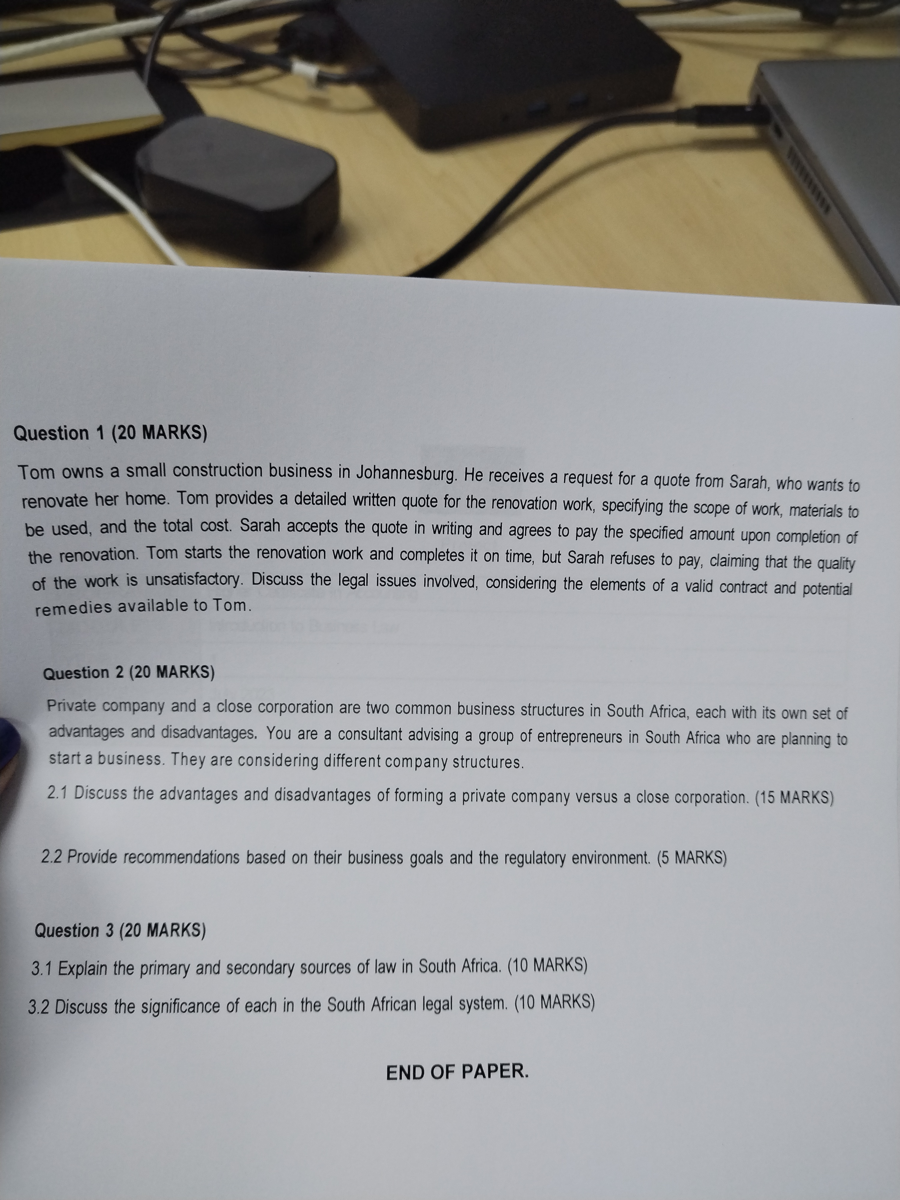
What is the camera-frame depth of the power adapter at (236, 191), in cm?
39.7
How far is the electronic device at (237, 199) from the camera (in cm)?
39.7
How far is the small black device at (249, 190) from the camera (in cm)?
39.7
